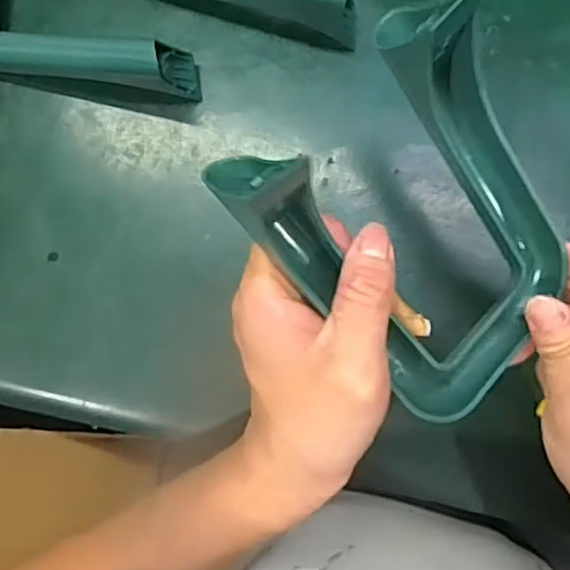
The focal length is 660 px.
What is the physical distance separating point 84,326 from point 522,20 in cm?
33.7

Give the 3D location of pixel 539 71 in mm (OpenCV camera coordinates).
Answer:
(161, -136, 398)

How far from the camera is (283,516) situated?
10.99 inches

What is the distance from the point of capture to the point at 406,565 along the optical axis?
355 mm

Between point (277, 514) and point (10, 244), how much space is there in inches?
9.83

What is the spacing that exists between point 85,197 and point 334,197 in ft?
0.515

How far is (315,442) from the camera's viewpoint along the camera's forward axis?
0.260m

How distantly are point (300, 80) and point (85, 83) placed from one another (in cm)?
13.9

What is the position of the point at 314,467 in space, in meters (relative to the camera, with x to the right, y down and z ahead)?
(0.012, 0.069, 0.265)

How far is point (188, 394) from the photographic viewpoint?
16.79 inches

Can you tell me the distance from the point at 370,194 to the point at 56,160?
0.201 m

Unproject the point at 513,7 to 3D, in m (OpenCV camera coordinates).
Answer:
(0.147, -0.180, 0.401)

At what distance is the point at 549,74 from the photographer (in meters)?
0.398

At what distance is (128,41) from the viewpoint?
0.421 meters

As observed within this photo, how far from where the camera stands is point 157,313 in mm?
419

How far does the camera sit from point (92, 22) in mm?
423

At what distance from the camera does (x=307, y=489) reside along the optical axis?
0.888ft
